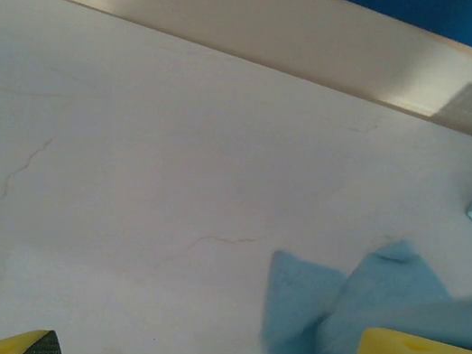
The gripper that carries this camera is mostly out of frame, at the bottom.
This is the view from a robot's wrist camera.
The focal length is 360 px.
The sideways correction needed to align the end effector with the shirt at pixel [347, 306] is 16.9 centimetres right.
The camera sees the shirt at pixel [347, 306] at a depth of 42.2 centimetres.
